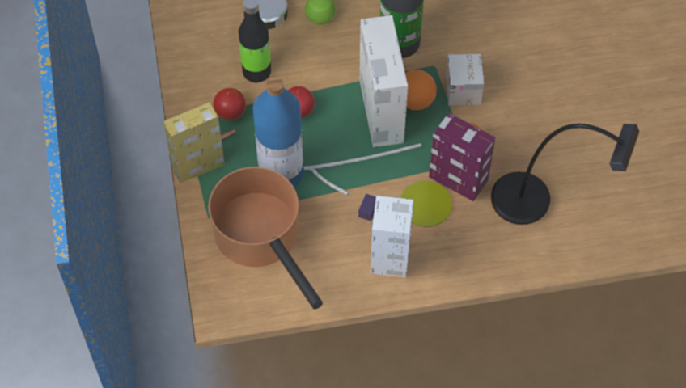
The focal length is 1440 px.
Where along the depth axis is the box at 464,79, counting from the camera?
About 2.88 metres
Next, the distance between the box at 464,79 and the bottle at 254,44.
About 0.43 metres
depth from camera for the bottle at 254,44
About 2.85 metres
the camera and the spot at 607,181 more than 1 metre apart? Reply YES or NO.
YES
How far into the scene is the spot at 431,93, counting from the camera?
About 2.88 metres
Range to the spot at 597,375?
About 3.35 metres
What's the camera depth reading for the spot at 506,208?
About 2.80 metres
